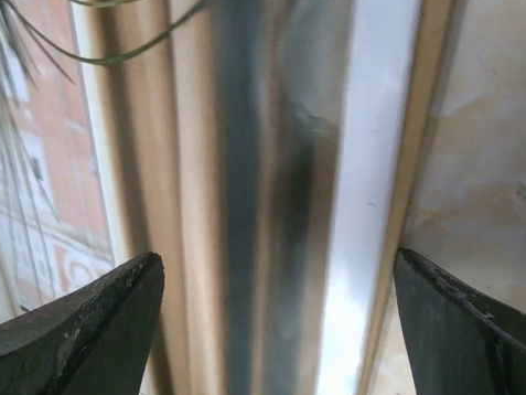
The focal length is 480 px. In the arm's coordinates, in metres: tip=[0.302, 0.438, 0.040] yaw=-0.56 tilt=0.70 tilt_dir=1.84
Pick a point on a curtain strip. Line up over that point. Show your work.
Curtain strip: pixel (264, 146)
Going straight down, the gripper lands at: (306, 236)
Gap right in the image ≈ -0.016 m
Gap up in the image ≈ 0.029 m
Image right, in the arm's axes = (cos(yaw), sin(yaw)) = (cos(-0.56), sin(-0.56)) = (0.847, -0.531)
Image up, in the arm's axes = (-sin(yaw), cos(yaw)) = (0.531, 0.847)
Move = gap right × image right + gap up × image up = -0.016 × (0.847, -0.531) + 0.029 × (0.531, 0.847) = (0.002, 0.033) m
Target = tip + move = (0.302, 0.438) + (0.002, 0.033) = (0.304, 0.471) m
Length of the move = √(0.002² + 0.033²) = 0.033 m
Lined up before the move (within 0.02 m)? 0.033 ≥ 0.02, so no
